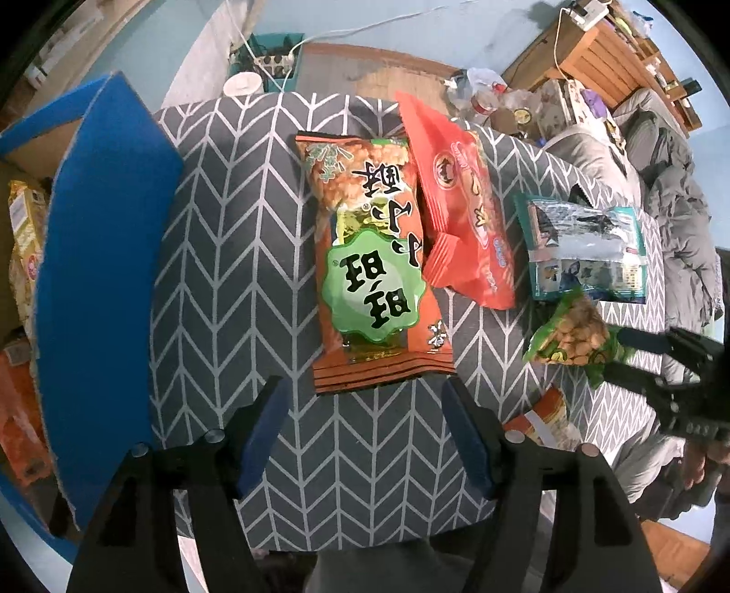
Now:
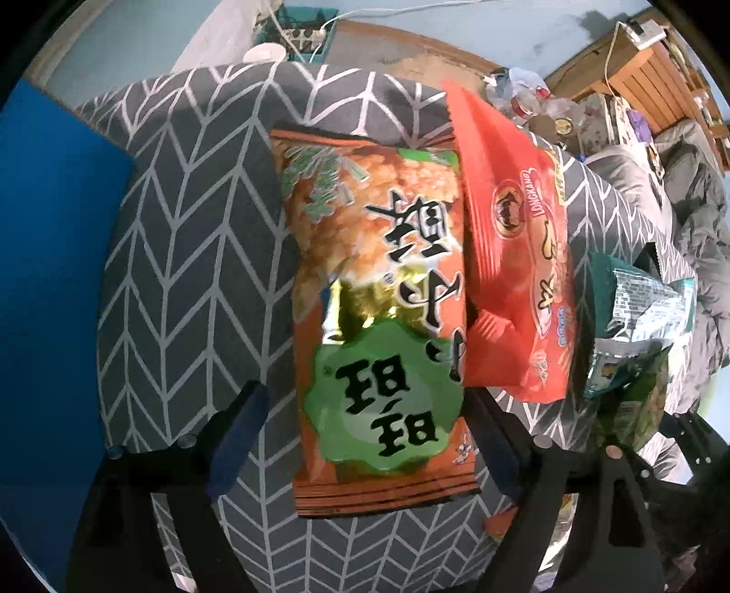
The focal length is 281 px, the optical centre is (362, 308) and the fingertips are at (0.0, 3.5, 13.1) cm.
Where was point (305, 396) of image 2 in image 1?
[322, 284]
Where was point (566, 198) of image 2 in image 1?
[499, 162]
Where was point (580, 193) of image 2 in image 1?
[511, 158]
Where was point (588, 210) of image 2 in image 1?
[520, 169]
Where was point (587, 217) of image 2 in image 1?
[520, 175]
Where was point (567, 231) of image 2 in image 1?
[502, 184]
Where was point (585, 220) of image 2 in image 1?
[518, 177]
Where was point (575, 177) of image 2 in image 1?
[506, 147]
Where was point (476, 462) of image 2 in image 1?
[453, 354]
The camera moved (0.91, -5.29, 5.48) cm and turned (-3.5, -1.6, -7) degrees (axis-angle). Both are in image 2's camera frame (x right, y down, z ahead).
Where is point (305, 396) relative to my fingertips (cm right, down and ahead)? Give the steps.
Same point in image 1: (322, 284)
Lens distortion: small
Without the rotation = (322, 284) rotated by (3.5, 1.6, 7) degrees = (334, 262)
Parallax in y = 262 − 396 = -134 px
Pixels from centre = 262 − 308 = -46 px
Depth = (focal length × move down − pixels from centre × move ahead) ÷ parallax = (281 × (-5.29) − (-46) × 5.48) ÷ (-134) = (-1486.49 − (-252.08)) ÷ (-134) = -1234.41 ÷ (-134) = 9.2 cm
Right of the camera ≈ -2.0 cm
Down from the camera ≈ 3.1 cm
From the fingertips = (right, down, depth) − fingertips = (-2.0, 3.1, 9.2) − (0.0, 3.5, 13.1) = (-2.0, -0.4, -3.9) cm
Between the fingers? maybe
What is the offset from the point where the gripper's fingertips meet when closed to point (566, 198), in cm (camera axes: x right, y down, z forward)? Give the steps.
Same point in image 1: (499, 162)
Lens distortion: too large to triangulate
Estimated depth ≈ 13.8 cm
Right of the camera ≈ 13.4 cm
Down from the camera ≈ -7.2 cm
From the fingertips = (right, down, depth) − fingertips = (13.4, -7.2, 13.8) − (0.0, 3.5, 13.1) = (13.4, -10.7, 0.7) cm
Between the fingers? no
